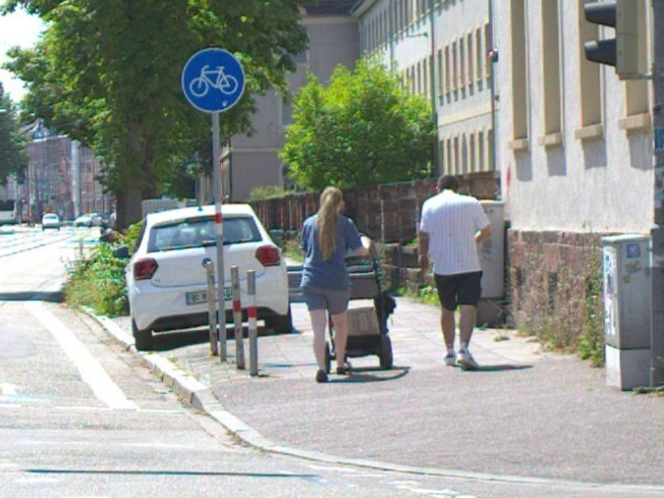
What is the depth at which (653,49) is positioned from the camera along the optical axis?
2347cm

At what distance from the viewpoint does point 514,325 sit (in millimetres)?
34534

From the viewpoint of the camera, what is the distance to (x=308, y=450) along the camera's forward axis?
2220cm

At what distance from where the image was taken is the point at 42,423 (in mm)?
24102

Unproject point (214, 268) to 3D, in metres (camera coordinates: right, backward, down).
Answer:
(-1.24, -35.51, 0.21)

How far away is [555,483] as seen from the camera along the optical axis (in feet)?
64.5

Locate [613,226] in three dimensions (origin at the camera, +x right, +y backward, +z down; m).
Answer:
(2.40, -28.88, -0.19)

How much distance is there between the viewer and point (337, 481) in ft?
63.3

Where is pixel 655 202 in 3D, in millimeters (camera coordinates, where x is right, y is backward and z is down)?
(2495, -26164, -351)

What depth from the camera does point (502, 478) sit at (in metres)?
19.8

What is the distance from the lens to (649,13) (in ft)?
77.0

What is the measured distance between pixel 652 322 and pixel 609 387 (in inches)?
47.9

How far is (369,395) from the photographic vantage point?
26.8m
